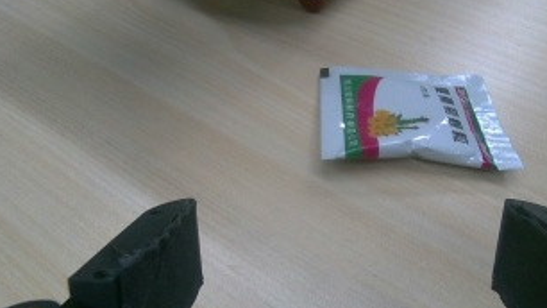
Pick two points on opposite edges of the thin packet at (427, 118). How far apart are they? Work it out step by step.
True span ~ 8.3 cm
Opposite edges: (321, 111), (500, 123)
Span in pixels = sqrt((500 - 321)**2 + (123 - 111)**2) = 179 px
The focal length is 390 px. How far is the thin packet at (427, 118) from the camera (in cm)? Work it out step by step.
Distance from the camera = focal length * true span / span in pixels = 390 * 8.3 / 179 = 18.1 cm
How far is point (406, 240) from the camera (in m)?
0.14
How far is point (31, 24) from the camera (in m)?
0.22
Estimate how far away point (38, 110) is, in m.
0.18
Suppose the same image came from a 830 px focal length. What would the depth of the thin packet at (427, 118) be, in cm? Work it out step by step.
Distance from the camera = focal length * true span / span in pixels = 830 * 8.3 / 179 = 38.5 cm
